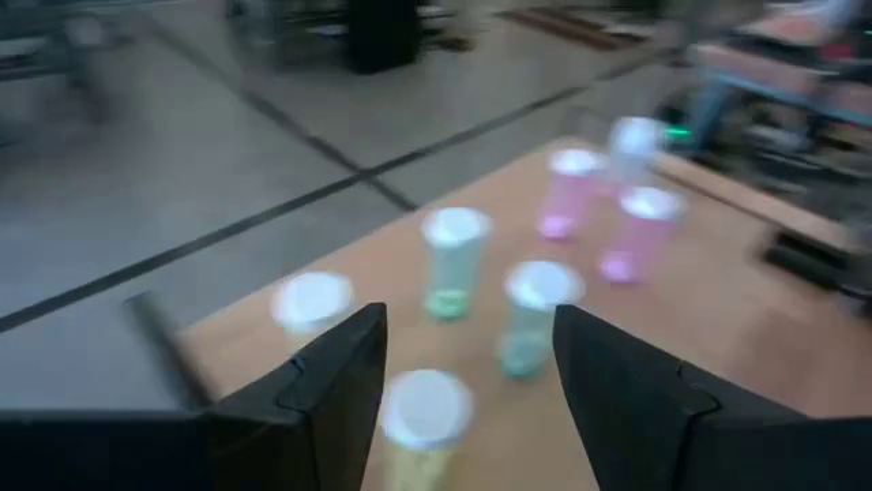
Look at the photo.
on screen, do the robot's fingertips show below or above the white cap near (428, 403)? Above
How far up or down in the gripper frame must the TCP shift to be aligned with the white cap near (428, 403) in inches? down 1.6
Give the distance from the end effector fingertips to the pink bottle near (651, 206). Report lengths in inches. 7.3
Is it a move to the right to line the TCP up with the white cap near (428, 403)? No
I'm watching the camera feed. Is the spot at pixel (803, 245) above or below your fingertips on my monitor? Above
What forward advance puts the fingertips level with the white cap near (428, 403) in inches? 0.9
